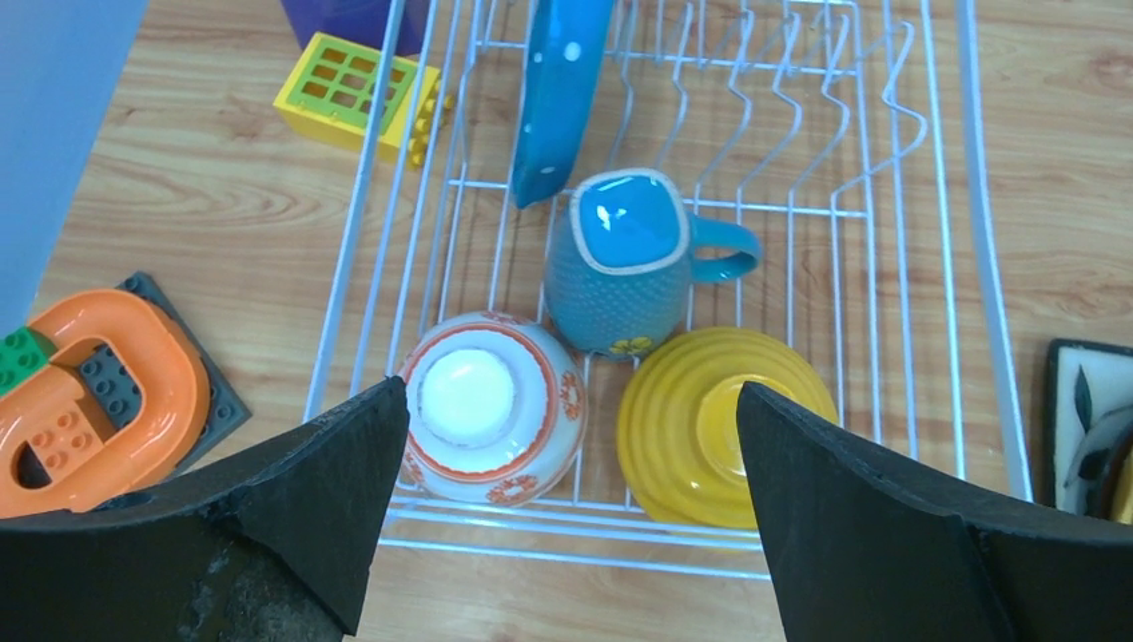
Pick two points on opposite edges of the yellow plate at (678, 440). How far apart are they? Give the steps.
Actual size: about 11.8 cm
Edge pixels: (647, 513), (778, 341)
Size in the image = sqrt((778 - 647)^2 + (513 - 341)^2) = 216 px
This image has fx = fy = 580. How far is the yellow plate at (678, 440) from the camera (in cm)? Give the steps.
Depth = focal length * actual size / size in the image = 580 * 11.8 / 216 = 31.7 cm
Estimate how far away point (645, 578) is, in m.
0.33
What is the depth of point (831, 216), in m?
0.38
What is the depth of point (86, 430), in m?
0.33
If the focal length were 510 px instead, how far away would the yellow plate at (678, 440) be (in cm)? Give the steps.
Depth = focal length * actual size / size in the image = 510 * 11.8 / 216 = 27.9 cm
